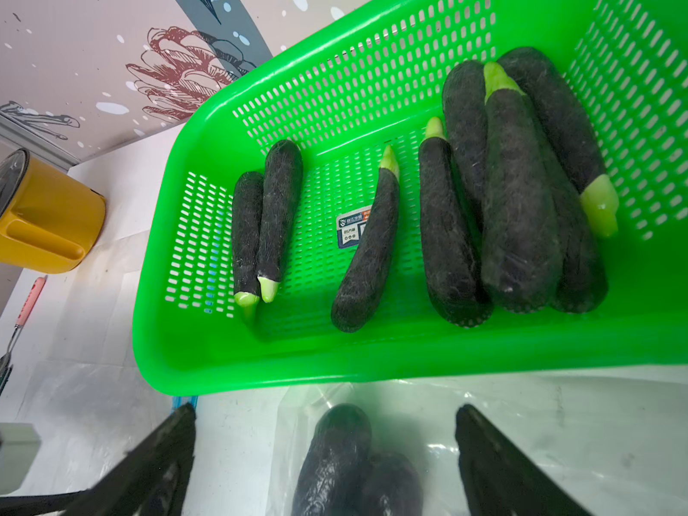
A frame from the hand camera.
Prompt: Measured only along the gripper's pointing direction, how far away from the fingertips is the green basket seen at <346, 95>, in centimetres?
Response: Roughly 25.1 cm

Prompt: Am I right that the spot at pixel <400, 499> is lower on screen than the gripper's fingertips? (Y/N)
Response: Y

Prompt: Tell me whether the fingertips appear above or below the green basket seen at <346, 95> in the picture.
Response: Below

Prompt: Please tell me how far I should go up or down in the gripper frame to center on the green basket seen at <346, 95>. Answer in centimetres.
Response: 9.1 cm up

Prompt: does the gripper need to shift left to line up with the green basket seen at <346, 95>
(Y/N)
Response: N

